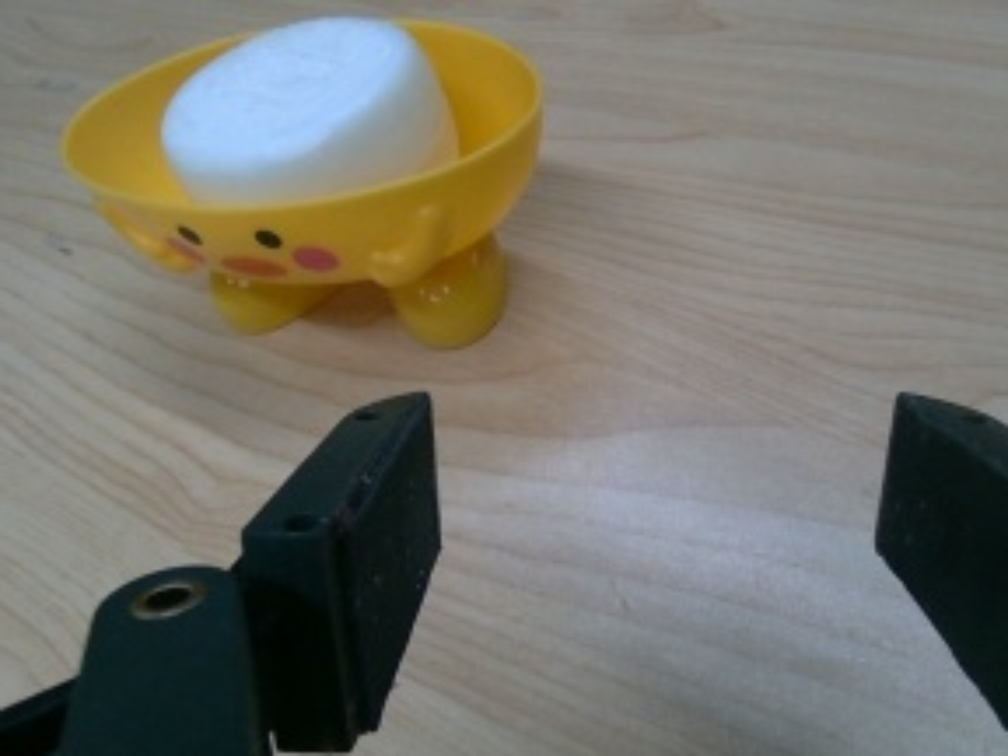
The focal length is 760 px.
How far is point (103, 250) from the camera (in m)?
0.26
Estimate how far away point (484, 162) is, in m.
0.16
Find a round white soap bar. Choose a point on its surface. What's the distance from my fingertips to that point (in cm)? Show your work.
Where the fingertips would meet: pixel (657, 464), depth ≈ 11.2 cm
Round white soap bar: pixel (306, 117), depth ≈ 16.2 cm
Ahead = object depth - fingertip depth = 16.2 - 11.2 = 5.0 cm
Right of the fingertips ≈ -7.1 cm
Down from the fingertips ≈ -7.1 cm
Distance = √(ahead² + right² + down²) = √(5.0² + (-7.1)² + (-7.1)²) = 11.2 cm
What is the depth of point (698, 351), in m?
0.19
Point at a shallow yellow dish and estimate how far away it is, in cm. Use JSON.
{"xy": [400, 236], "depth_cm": 16.5}
